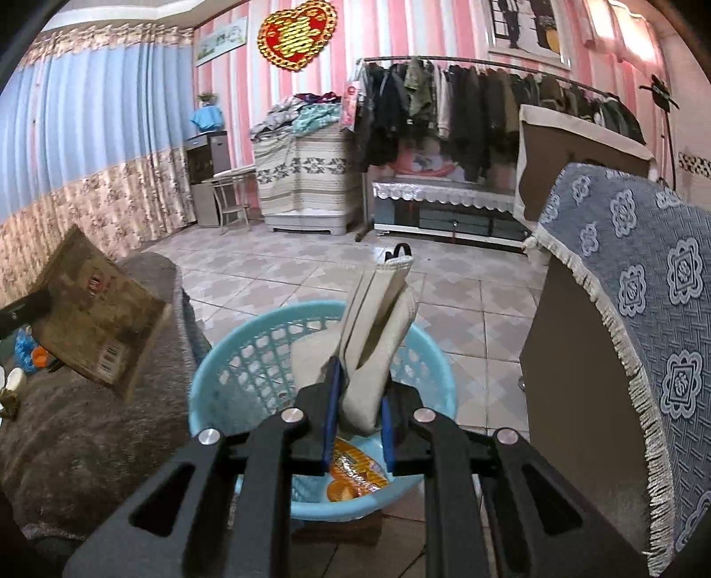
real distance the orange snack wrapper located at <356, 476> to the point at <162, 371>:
29.8 centimeters
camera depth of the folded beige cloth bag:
11.2 centimeters
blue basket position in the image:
<222, 369>
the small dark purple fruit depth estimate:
Not found
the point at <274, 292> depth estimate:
135.8 centimeters
